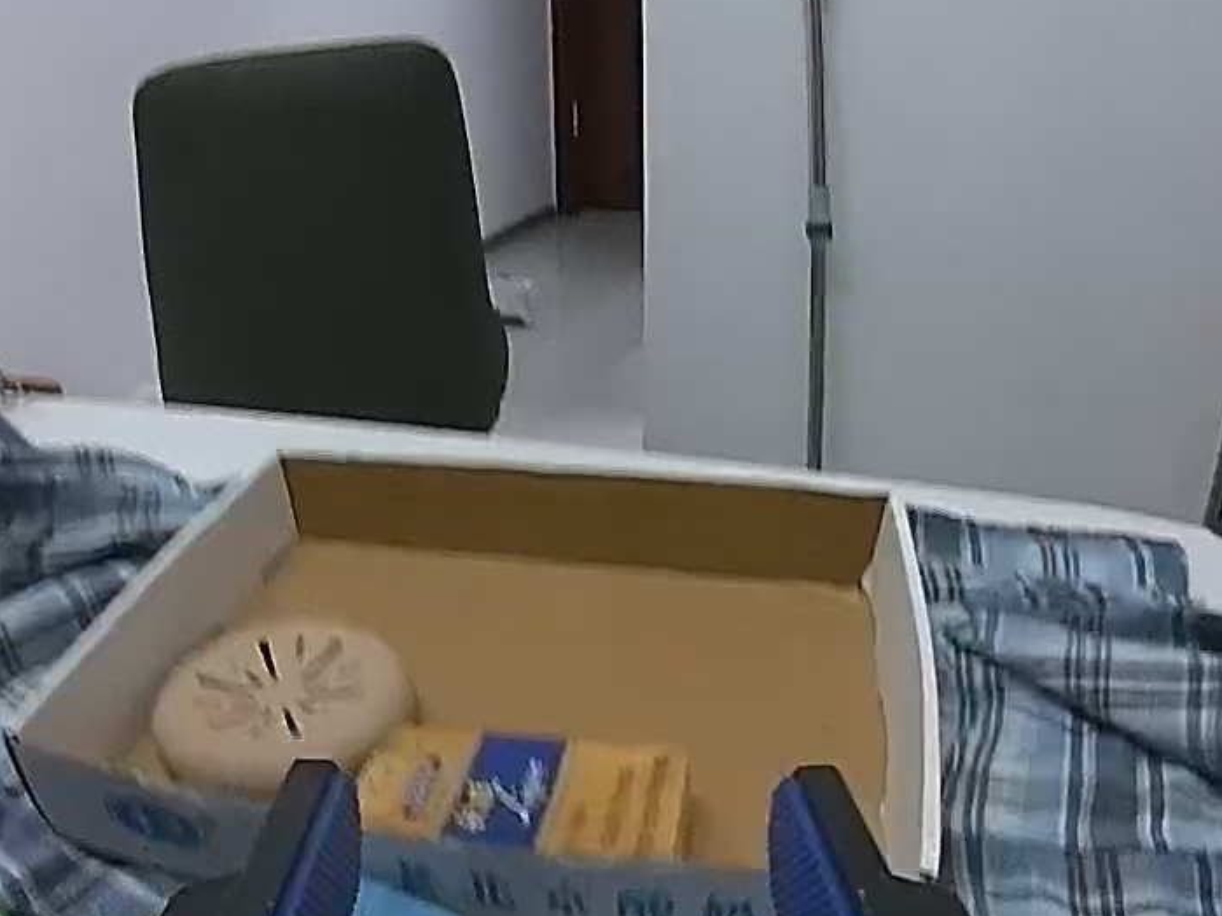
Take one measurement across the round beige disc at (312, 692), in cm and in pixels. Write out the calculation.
Physical size: about 7.9 cm
Edges: (157, 742), (400, 664)
Size in pixels = sqrt((400 - 157)^2 + (742 - 664)^2) = 255 px
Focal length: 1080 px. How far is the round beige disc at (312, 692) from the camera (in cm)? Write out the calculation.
Depth = focal length * physical size / size in pixels = 1080 * 7.9 / 255 = 33.5 cm
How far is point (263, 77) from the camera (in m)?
1.008
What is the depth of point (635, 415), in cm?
261.6
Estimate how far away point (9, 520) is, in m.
0.378
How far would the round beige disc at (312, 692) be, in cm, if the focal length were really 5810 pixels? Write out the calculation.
Depth = focal length * physical size / size in pixels = 5810 * 7.9 / 255 = 180.0 cm
